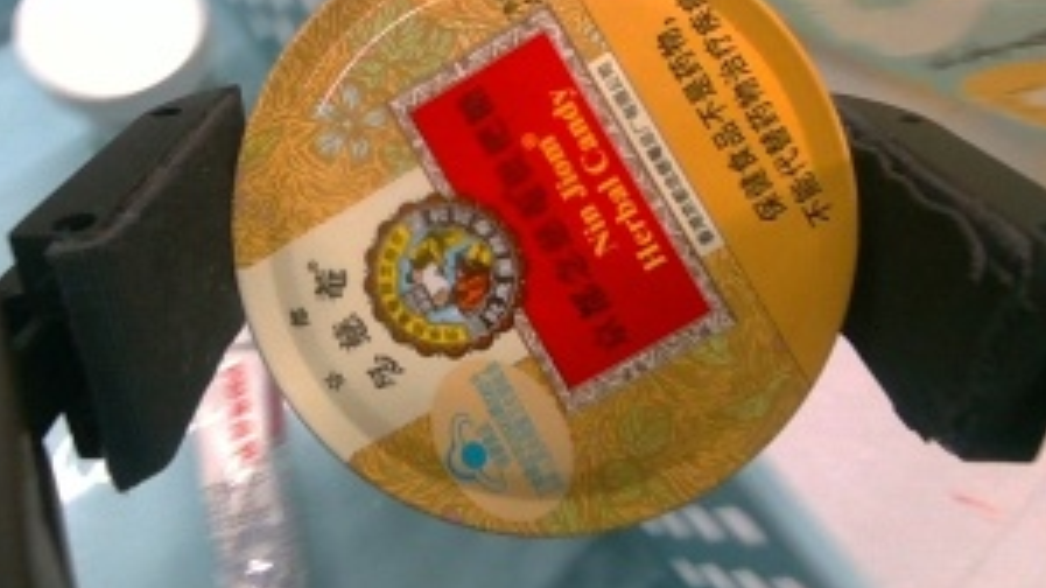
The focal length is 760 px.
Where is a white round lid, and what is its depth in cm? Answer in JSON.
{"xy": [110, 22], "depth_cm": 17.0}
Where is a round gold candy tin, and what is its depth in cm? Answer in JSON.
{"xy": [543, 222], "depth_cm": 7.8}
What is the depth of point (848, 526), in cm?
20.4
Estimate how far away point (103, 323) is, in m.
0.064
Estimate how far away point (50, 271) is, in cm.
6.4
